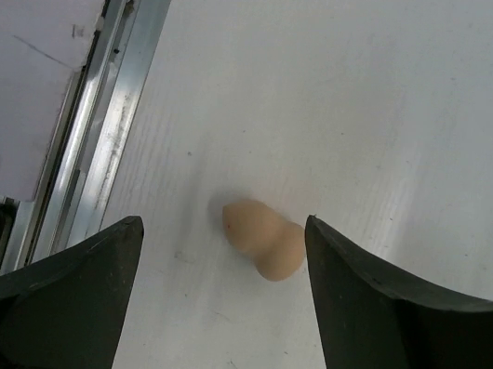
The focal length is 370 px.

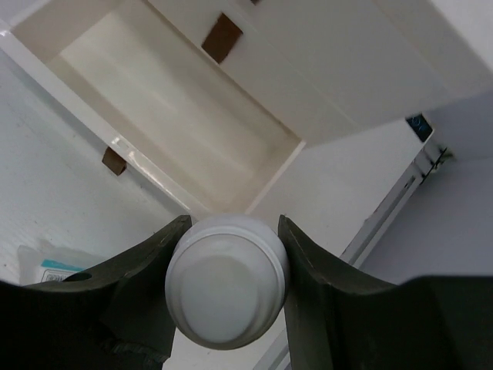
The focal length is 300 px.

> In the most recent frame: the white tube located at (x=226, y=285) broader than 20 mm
Yes
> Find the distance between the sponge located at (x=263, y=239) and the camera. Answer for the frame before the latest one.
About 210 mm
